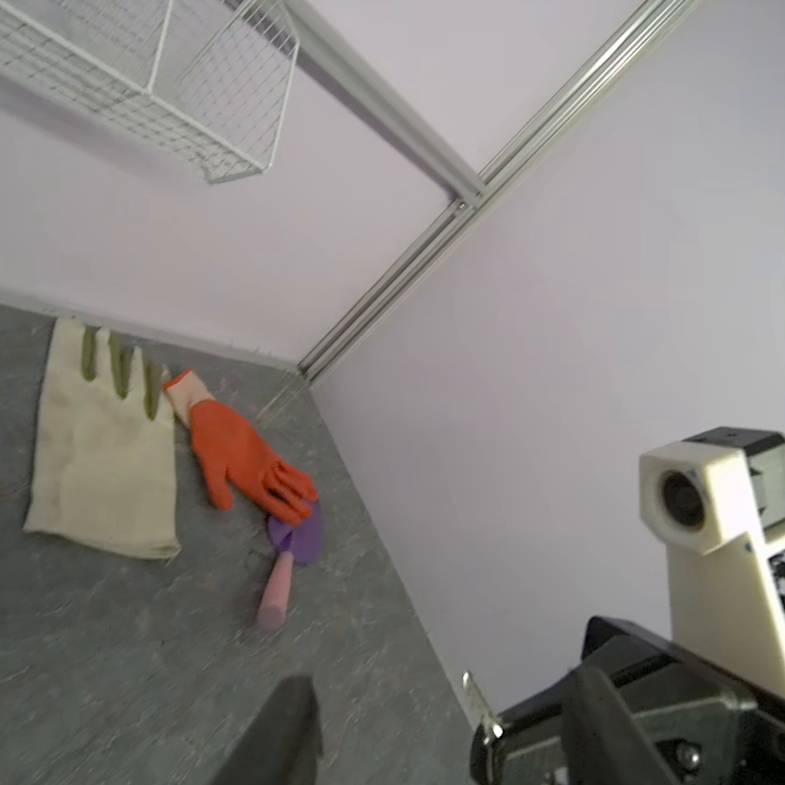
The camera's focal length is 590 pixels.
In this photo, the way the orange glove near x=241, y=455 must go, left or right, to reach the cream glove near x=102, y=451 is left.
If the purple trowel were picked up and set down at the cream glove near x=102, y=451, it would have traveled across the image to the left.
